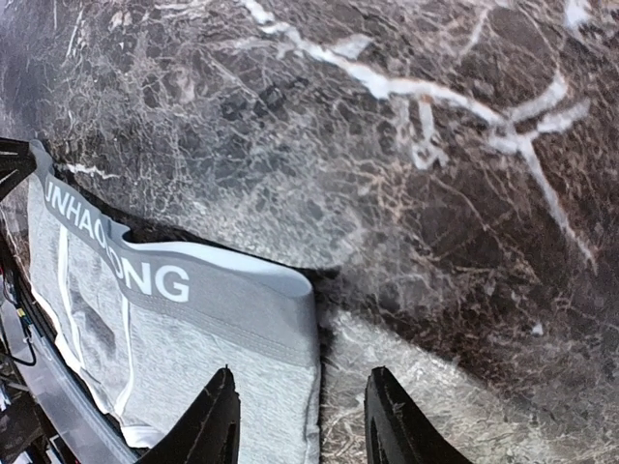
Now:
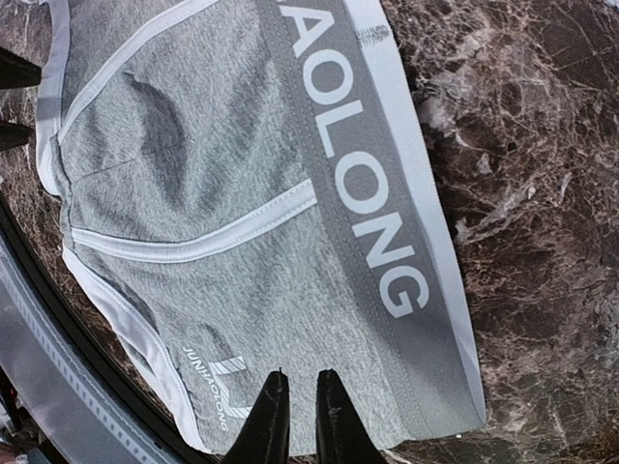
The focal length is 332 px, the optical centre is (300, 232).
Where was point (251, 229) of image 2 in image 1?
hidden
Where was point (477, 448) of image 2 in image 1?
out of view
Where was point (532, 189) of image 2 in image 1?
[419, 372]
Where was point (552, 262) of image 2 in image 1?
[450, 423]
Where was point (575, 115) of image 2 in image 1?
[462, 302]
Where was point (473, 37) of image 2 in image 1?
[346, 241]
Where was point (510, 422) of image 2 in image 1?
out of view
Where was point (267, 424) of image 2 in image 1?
on the gripper
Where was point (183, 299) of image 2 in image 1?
hidden
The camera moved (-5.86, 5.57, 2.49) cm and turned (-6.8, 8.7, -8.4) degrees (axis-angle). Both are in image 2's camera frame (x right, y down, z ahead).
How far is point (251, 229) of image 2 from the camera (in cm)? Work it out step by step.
Match in image 1: hidden, so can't triangulate
Estimated depth ≈ 12.9 cm
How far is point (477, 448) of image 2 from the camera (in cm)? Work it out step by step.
Match in image 1: out of view, so can't triangulate
Estimated depth ≈ 11.9 cm
